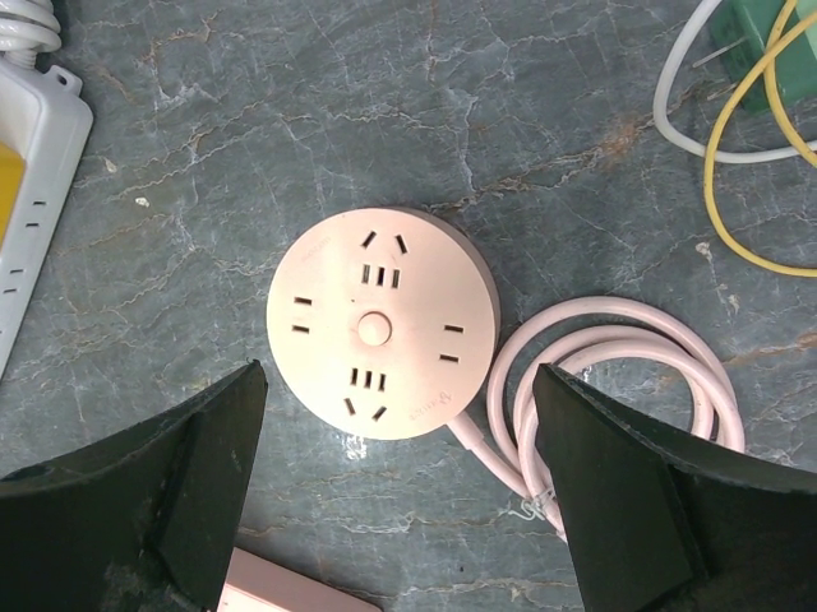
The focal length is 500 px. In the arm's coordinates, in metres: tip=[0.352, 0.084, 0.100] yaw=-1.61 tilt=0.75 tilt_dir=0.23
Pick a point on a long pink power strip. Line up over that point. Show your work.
Long pink power strip: at (259, 585)
Spot straight below the gripper: (435, 337)
Gap right in the picture: about -0.096 m
Gap up in the picture: about -0.142 m
Picture right, in the arm's axes = (cos(yaw), sin(yaw)) = (cos(-1.61), sin(-1.61)) = (-0.039, -0.999)
Picture up, in the arm's axes = (-sin(yaw), cos(yaw)) = (0.999, -0.039)
Move = gap right * picture right + gap up * picture up = -0.096 * (-0.039, -0.999) + (-0.142) * (0.999, -0.039) = (-0.138, 0.101) m
New position = tip + move = (0.352, 0.084) + (-0.138, 0.101) = (0.214, 0.185) m
Length of the move = sqrt((-0.138)^2 + 0.101^2) = 0.171 m
Lined up already (within 0.02 m)? 0.171 >= 0.02, so no
